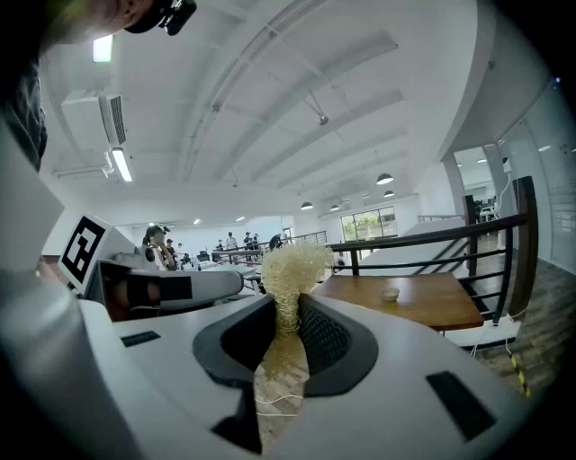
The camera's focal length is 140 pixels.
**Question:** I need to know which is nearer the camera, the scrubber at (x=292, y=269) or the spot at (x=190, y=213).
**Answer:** The scrubber at (x=292, y=269)

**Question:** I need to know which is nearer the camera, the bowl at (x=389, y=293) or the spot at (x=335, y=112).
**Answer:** The bowl at (x=389, y=293)

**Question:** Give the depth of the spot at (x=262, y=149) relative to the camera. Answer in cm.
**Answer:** 366.0 centimeters

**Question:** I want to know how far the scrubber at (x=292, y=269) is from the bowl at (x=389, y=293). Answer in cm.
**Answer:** 89.4 centimeters

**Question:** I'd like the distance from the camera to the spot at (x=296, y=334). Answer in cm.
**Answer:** 9.5 centimeters

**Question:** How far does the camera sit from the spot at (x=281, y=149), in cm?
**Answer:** 384.0 centimeters

